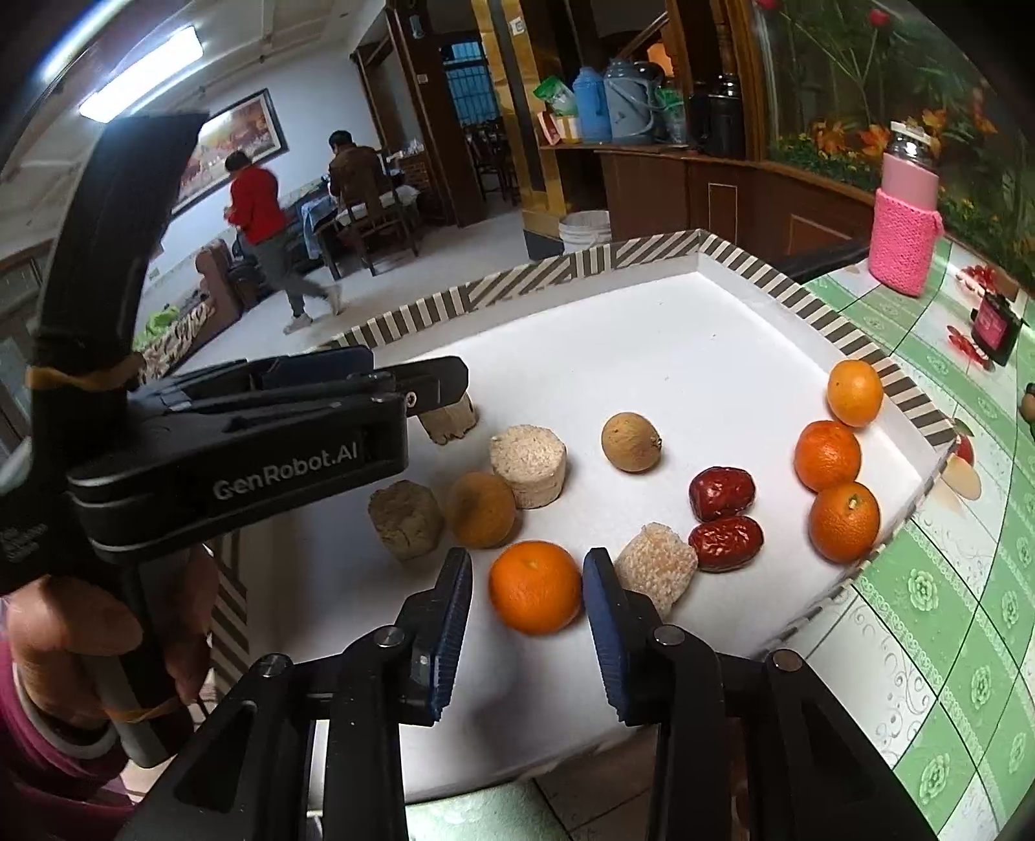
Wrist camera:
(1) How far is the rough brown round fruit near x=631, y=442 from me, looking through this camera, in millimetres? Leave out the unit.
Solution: 151
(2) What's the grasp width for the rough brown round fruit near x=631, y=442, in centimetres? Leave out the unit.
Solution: 2.3
